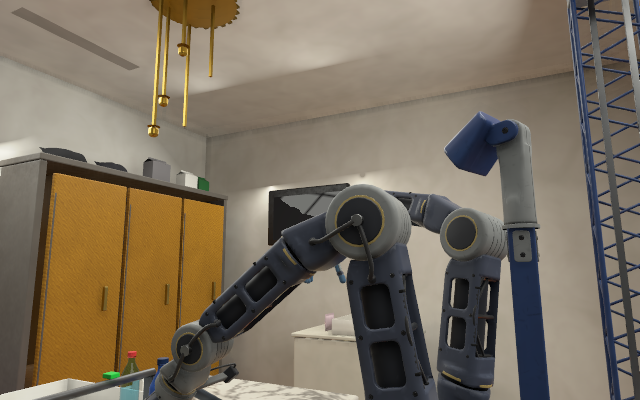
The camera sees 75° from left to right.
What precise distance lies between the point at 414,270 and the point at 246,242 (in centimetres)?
194.1

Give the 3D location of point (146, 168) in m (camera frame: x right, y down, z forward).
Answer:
(-1.642, -0.298, 3.979)

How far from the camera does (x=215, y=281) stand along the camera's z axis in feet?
14.07

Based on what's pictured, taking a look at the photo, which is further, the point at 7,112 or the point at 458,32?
the point at 7,112

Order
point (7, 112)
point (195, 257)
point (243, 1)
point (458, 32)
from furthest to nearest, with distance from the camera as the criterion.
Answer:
1. point (195, 257)
2. point (7, 112)
3. point (458, 32)
4. point (243, 1)

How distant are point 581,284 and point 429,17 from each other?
2.35 metres

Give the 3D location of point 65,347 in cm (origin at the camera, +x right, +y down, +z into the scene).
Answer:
(-174.3, 101.0, 287.9)

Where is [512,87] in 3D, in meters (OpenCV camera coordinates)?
(1.714, -1.002, 3.743)

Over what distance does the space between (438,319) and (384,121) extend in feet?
6.45

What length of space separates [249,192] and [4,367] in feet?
9.00

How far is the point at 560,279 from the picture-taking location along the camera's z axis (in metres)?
3.37

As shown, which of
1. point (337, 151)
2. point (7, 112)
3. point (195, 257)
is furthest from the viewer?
point (337, 151)

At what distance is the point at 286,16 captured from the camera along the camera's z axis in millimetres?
2761

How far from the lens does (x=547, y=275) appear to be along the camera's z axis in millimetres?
3415

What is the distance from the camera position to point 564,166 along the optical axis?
3.47 m

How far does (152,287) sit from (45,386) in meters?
2.03

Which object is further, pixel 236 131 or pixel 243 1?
pixel 236 131

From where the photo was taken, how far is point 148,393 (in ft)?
4.19

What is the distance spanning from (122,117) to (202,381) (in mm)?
4119

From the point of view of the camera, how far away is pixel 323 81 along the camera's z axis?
146.56 inches

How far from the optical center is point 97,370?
3.07m

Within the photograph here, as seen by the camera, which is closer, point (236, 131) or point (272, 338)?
point (272, 338)

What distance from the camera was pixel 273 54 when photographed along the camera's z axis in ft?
10.66
